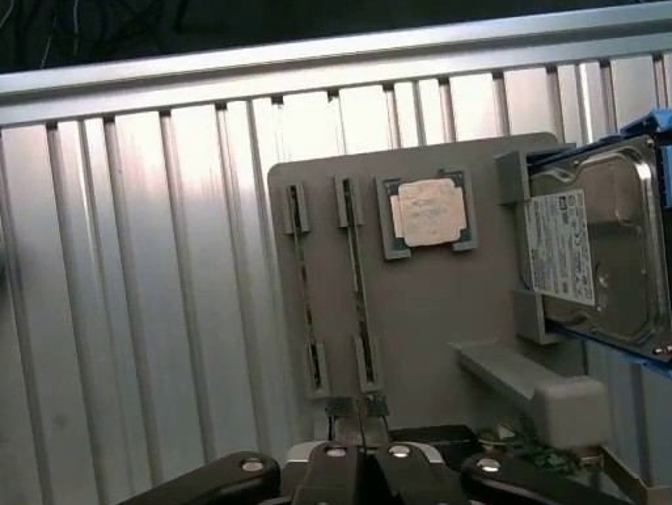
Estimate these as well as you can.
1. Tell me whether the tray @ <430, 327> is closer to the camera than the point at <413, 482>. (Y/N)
N.
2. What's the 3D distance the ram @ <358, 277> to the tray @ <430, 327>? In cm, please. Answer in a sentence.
The distance separating the ram @ <358, 277> and the tray @ <430, 327> is roughly 5.9 centimeters.
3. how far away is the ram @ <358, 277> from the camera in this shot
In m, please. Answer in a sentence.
The distance from the camera to the ram @ <358, 277> is 0.334 meters.
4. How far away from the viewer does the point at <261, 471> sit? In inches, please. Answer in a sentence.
The camera sees the point at <261, 471> at a depth of 3.9 inches.
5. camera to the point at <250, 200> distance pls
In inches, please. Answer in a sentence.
In this image, the depth of the point at <250, 200> is roughly 13.5 inches.
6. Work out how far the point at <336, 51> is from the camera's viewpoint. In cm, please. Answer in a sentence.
Relative to the camera, the point at <336, 51> sits at a depth of 34.6 centimeters.
